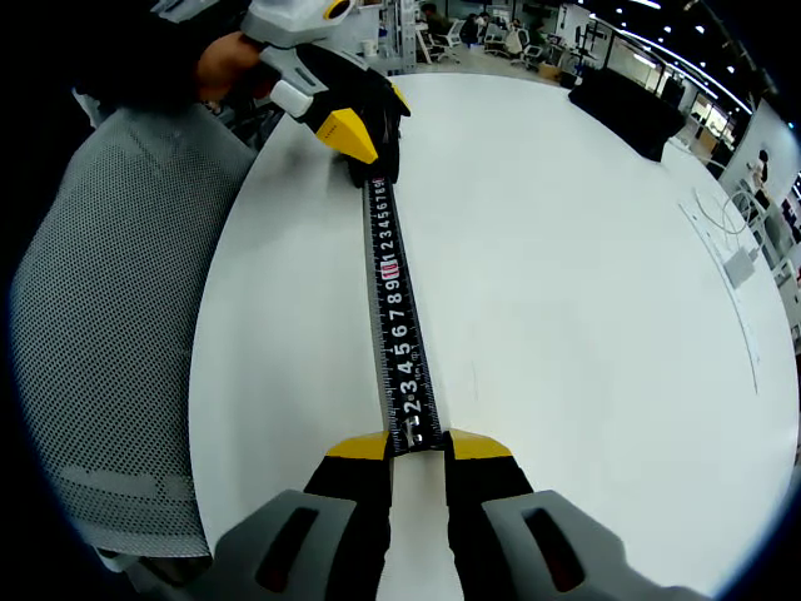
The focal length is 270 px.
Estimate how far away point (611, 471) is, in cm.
10.1
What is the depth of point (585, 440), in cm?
11.3
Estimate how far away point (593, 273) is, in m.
0.162
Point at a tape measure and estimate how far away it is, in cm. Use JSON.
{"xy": [402, 366], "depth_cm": 13.1}
